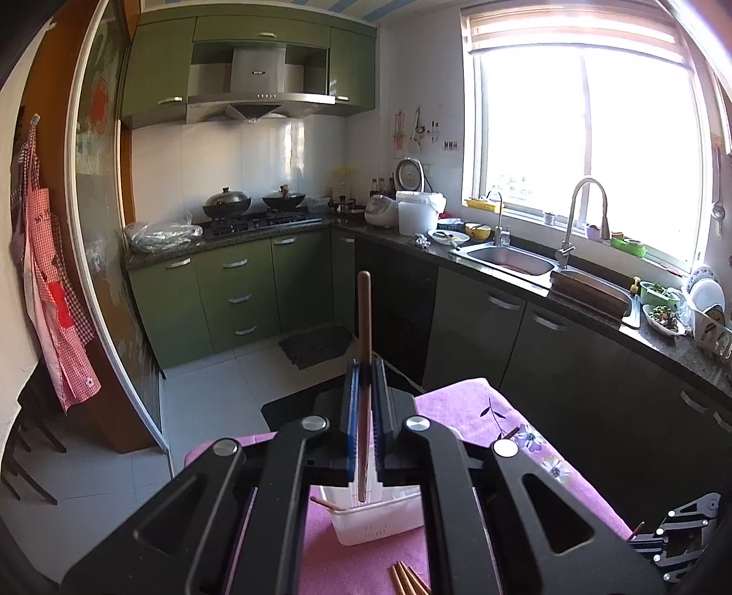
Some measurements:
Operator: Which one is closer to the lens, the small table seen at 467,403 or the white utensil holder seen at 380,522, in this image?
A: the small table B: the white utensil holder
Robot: B
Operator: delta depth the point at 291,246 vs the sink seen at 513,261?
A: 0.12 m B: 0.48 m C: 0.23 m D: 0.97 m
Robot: B
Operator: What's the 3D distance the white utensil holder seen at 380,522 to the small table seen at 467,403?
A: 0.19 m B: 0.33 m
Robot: B
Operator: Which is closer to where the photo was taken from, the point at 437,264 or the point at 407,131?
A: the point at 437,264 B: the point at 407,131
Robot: A
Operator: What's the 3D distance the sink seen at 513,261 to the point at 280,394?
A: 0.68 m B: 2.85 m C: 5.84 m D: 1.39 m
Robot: D
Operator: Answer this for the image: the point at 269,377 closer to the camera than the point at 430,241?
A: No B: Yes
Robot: A
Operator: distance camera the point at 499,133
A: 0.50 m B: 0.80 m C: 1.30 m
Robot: C
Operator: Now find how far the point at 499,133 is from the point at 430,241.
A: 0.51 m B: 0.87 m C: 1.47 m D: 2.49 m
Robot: B
